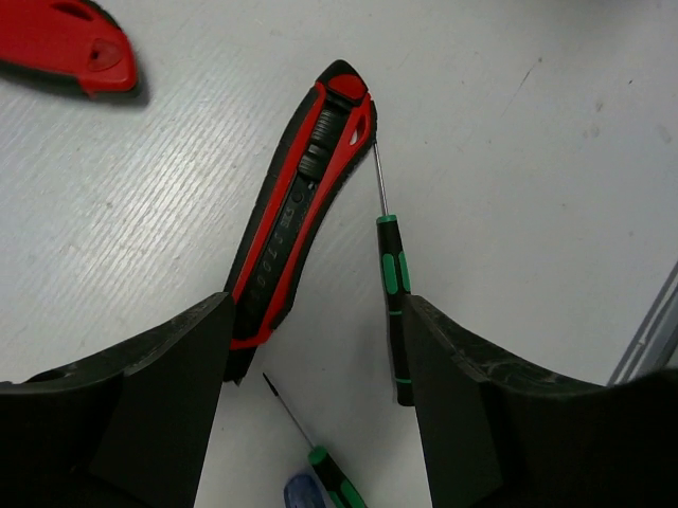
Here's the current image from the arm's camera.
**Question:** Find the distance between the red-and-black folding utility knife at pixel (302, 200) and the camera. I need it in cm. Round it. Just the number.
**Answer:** 20

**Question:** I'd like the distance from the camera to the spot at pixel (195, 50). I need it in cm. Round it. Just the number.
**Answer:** 20

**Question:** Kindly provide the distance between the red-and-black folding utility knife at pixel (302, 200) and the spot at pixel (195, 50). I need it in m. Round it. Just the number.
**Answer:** 0.09

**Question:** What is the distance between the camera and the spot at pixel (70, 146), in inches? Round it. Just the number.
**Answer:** 7

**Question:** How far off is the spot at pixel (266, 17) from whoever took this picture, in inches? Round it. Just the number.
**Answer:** 8

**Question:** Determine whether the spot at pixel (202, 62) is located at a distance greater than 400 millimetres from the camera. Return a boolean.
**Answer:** False

